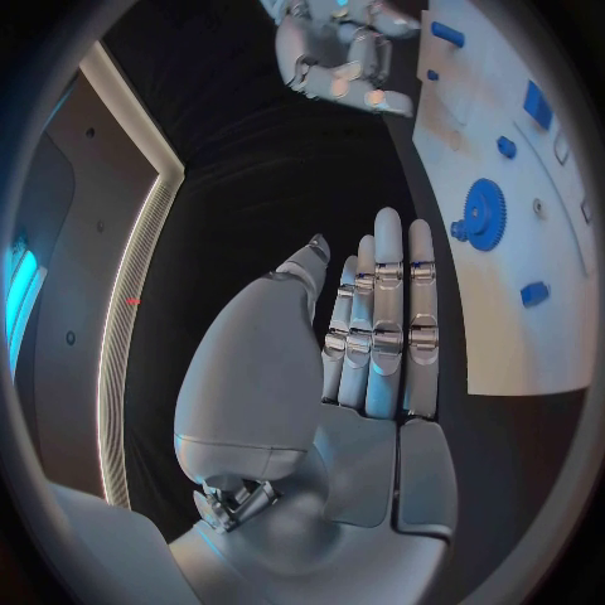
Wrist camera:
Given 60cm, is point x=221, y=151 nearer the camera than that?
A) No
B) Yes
A

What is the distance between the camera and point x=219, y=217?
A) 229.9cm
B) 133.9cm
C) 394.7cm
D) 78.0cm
D

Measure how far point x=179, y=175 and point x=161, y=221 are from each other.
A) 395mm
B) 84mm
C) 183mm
A

